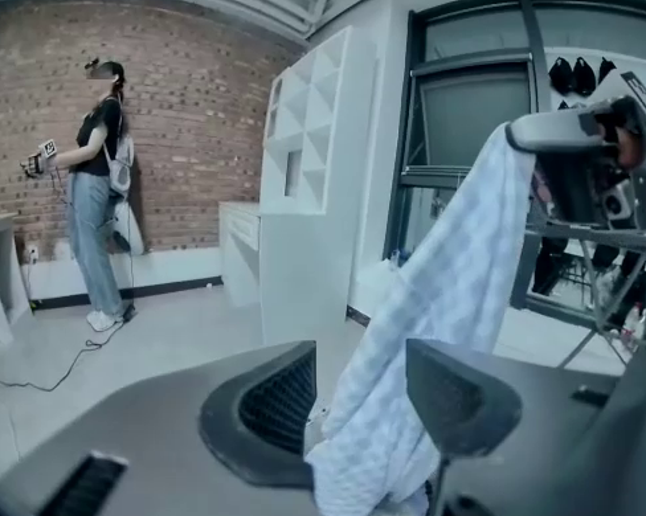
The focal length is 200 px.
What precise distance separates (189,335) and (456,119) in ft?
7.52

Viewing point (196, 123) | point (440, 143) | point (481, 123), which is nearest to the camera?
point (481, 123)

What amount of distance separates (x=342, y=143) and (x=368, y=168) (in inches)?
10.25

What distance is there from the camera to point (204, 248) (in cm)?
169.9

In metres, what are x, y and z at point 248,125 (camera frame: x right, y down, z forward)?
(-0.721, -1.181, 1.575)

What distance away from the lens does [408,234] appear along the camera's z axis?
151.8 cm

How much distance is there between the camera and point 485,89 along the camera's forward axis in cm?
76.0

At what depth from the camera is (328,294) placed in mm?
1202

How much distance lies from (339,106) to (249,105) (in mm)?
1158

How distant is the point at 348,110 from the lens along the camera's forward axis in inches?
35.76

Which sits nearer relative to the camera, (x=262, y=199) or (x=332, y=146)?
(x=332, y=146)

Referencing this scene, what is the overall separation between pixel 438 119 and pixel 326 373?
1.84m

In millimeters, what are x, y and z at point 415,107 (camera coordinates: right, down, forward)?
(632, -1094, 1107)

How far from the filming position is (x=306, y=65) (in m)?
1.11

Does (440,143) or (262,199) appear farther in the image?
(262,199)

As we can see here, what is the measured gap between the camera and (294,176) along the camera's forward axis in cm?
174.9

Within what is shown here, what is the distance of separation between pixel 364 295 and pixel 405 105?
138.9 cm

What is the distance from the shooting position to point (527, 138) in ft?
0.25

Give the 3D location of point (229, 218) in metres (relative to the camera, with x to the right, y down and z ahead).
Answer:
(-0.616, -0.246, 1.266)

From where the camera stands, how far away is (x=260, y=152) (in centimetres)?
173.1

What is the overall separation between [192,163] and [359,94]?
138.4 centimetres

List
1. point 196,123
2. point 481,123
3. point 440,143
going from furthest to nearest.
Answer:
point 196,123 > point 440,143 > point 481,123

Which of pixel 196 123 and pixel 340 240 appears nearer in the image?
pixel 340 240
